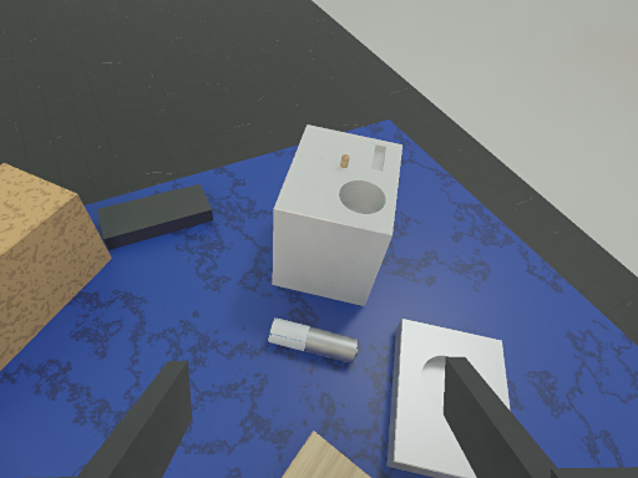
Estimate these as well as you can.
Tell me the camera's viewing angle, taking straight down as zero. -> 39°
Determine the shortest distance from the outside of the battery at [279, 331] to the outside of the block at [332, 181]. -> 0.027 m
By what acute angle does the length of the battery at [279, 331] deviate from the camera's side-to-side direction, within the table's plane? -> 13°
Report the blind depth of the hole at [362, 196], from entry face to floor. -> 0.017 m
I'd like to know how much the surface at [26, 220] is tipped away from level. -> 0°
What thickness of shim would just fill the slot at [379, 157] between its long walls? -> 0.007 m
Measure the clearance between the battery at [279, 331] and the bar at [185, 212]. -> 0.095 m
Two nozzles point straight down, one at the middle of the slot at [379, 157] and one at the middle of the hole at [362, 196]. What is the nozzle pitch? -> 0.037 m
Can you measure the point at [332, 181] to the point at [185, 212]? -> 0.116 m
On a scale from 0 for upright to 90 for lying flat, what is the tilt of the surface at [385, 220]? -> 90°
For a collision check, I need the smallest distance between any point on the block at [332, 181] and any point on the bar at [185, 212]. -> 0.056 m
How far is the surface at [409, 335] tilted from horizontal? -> 0°
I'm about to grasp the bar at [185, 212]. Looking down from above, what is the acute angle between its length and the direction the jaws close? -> 26°
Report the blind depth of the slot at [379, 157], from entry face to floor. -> 0.004 m
